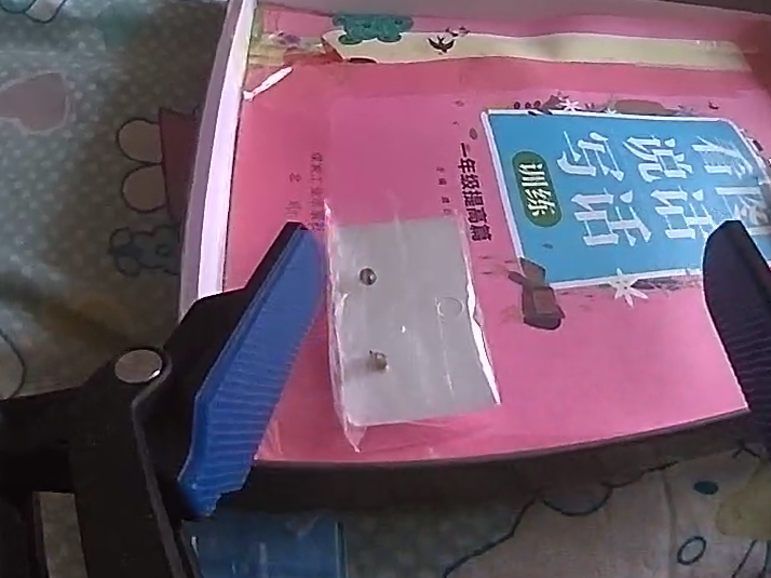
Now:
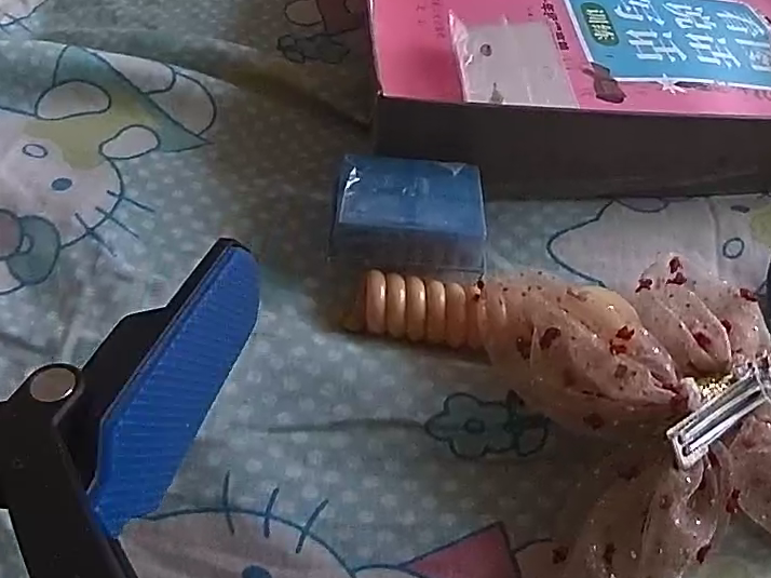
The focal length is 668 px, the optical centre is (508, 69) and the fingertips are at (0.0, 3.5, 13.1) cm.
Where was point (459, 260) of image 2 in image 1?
out of view
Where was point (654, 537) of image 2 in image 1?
out of view
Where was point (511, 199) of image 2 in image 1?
[395, 513]
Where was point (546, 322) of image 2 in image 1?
out of view
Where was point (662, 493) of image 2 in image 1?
out of view
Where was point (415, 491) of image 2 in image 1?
out of view
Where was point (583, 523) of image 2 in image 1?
out of view
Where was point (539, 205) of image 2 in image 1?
[433, 520]
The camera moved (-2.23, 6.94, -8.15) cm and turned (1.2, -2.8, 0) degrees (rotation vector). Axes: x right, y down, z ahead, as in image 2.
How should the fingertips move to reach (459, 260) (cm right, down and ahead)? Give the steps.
Match in image 1: out of view, so can't triangulate
Estimated depth ≈ 17.6 cm
Right of the camera ≈ -1.3 cm
Down from the camera ≈ 5.2 cm
Offset = (right, down, depth) - fingertips = (-1.3, 5.2, 17.6) - (0.0, 3.5, 13.1) = (-1.3, 1.7, 4.5) cm
Would the fingertips close on that exact spot? no
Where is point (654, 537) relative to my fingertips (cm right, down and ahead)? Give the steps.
Match in image 1: out of view, so can't triangulate
Estimated depth ≈ 11.7 cm
Right of the camera ≈ 3.2 cm
Down from the camera ≈ 10.2 cm
Offset = (right, down, depth) - fingertips = (3.2, 10.2, 11.7) - (0.0, 3.5, 13.1) = (3.2, 6.7, -1.4) cm
Would the fingertips close on that exact spot? no
